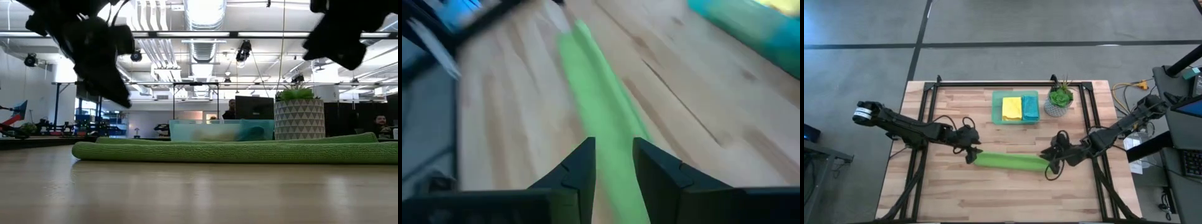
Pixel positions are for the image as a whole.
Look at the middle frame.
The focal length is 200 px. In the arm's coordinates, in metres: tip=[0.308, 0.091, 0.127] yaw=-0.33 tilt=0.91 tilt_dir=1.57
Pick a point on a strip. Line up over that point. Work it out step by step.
Strip: at (601, 106)
Where the gripper would land: (657, 181)
Gap right in the picture ≈ -0.069 m
Gap up in the picture ≈ 0.111 m
Picture right, in the arm's axes = (cos(yaw), sin(yaw)) = (cos(-0.33), sin(-0.33)) = (0.946, -0.324)
Picture up, in the arm's axes = (-sin(yaw), cos(yaw)) = (0.324, 0.946)
Move = gap right * picture right + gap up * picture up = -0.069 * (0.946, -0.324) + 0.111 * (0.324, 0.946) = (-0.029, 0.127) m
Target = tip + move = (0.308, 0.091) + (-0.029, 0.127) = (0.279, 0.218) m
Distance to move = sqrt((-0.029)^2 + 0.127^2) = 0.130 m
Already lined up (within 0.02 m)? 0.130 >= 0.02, so no
